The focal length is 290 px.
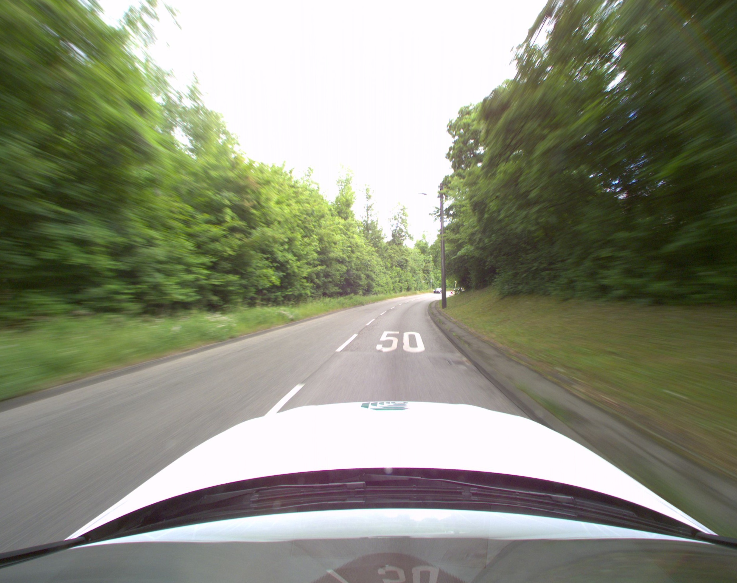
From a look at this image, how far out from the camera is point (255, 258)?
12.6 metres

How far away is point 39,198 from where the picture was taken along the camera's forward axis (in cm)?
609

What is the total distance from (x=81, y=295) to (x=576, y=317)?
12.4 metres

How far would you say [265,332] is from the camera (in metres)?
10.7

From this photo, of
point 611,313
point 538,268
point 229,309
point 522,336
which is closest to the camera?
point 611,313

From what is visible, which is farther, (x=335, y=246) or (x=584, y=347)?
(x=335, y=246)

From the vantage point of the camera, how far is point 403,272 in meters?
56.4

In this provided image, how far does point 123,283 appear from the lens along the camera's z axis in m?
7.62

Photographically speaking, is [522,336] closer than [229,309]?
Yes

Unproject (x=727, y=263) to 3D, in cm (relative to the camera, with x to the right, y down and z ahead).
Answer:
(574, -44, 437)

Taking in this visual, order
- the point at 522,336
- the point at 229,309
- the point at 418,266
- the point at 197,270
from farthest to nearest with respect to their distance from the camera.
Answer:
the point at 418,266 > the point at 229,309 > the point at 197,270 > the point at 522,336

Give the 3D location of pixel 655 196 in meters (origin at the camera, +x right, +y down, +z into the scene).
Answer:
(6.01, -1.96, 5.78)

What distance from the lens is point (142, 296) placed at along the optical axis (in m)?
8.13

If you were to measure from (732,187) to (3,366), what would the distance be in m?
9.82

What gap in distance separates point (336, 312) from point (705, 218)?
717 inches

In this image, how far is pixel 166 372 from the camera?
5.67m

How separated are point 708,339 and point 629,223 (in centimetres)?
252

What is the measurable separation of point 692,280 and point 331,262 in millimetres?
20954

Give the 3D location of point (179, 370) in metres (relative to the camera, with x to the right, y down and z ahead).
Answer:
(-3.66, 1.52, 5.78)

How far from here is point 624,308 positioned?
237 inches

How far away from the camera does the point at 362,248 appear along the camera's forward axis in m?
34.1

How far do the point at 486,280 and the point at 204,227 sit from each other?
2147 centimetres

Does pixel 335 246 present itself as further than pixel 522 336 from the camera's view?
Yes
